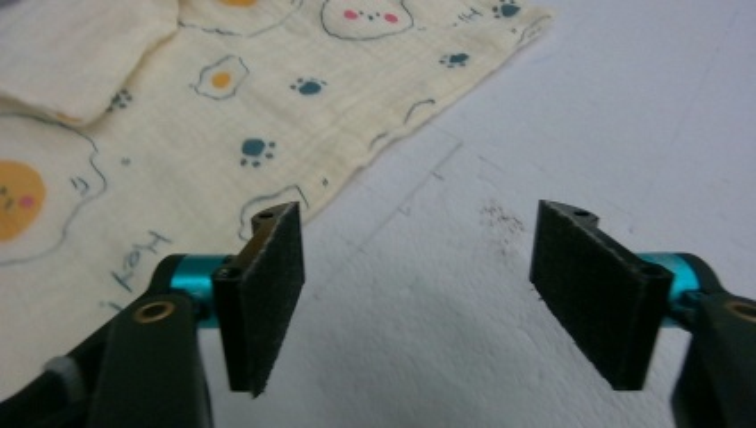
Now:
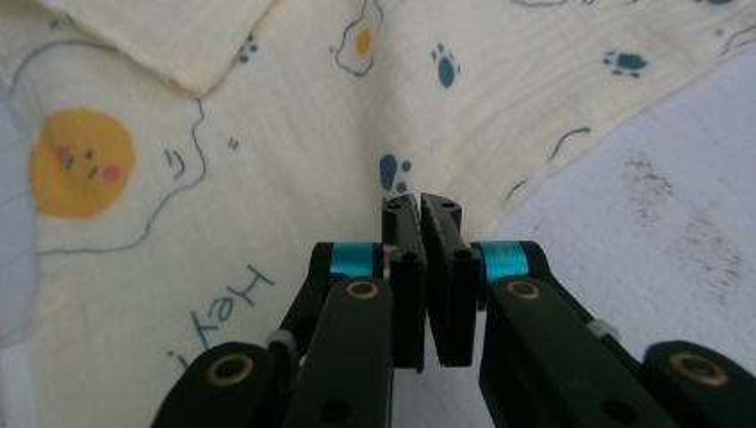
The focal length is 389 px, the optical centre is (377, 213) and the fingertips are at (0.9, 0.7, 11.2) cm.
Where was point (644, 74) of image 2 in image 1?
[468, 63]
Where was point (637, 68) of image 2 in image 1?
[463, 60]
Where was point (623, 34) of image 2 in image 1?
[451, 44]
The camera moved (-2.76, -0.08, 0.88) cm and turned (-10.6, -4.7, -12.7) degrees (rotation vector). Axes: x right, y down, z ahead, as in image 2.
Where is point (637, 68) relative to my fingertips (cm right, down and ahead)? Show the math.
Same point in image 1: (463, 60)
Lens distortion: small
Corrected for the turn = (463, 60) rotated by (10.6, 4.7, 12.7) degrees = (551, -5)
Parallax in x = 551 − 637 = -86 px
Pixels from centre = 551 − 377 = 174 px
Depth = (focal length × move right − pixels from centre × move ahead) ÷ parallax = (389 × (-2.76) − 174 × 0.88) ÷ (-86) = (-1073.64 − 153.12) ÷ (-86) = -1226.76 ÷ (-86) = 14.3 cm
Right of the camera = (x − centre x) × depth ÷ focal length = (637 − 377) × 14.3 ÷ 389 = 9.6 cm
Down from the camera = (y − centre y) × depth ÷ focal length = (68 − 213) × 14.3 ÷ 389 = -5.3 cm
Offset = (right, down, depth) − fingertips = (9.6, -5.3, 14.3) − (0.9, 0.7, 11.2) = (8.7, -6.0, 3.1) cm
Is that point where the fingertips would close? no
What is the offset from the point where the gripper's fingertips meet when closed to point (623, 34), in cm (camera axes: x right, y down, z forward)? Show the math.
Same point in image 1: (451, 44)
Lens distortion: small
Corrected for the turn = (451, 44) rotated by (10.6, 4.7, 12.7) degrees = (543, -27)
Parallax in x = 543 − 623 = -80 px
Pixels from centre = 543 − 377 = 166 px
Depth = (focal length × move right − pixels from centre × move ahead) ÷ parallax = (389 × (-2.76) − 166 × 0.88) ÷ (-80) = (-1073.64 − 146.08) ÷ (-80) = -1219.72 ÷ (-80) = 15.2 cm
Right of the camera = (x − centre x) × depth ÷ focal length = (623 − 377) × 15.2 ÷ 389 = 9.6 cm
Down from the camera = (y − centre y) × depth ÷ focal length = (34 − 213) × 15.2 ÷ 389 = -7.0 cm
Offset = (right, down, depth) − fingertips = (9.6, -7.0, 15.2) − (0.9, 0.7, 11.2) = (8.7, -7.7, 4.0) cm
Is that point where the fingertips would close? no
